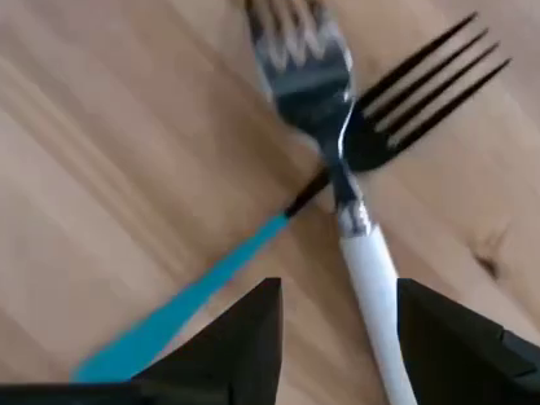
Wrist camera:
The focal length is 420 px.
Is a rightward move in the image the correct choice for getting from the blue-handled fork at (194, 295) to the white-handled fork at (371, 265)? yes
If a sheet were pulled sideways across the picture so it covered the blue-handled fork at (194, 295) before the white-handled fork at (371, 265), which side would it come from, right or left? left
